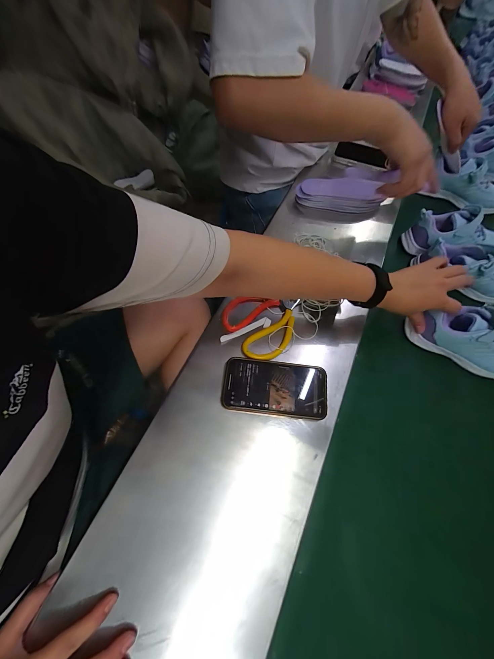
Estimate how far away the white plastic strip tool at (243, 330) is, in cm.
40.4
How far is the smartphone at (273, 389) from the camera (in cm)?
36.1
